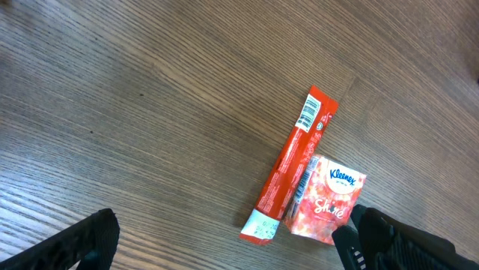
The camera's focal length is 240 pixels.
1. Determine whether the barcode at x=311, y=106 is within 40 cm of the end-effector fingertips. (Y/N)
Y.
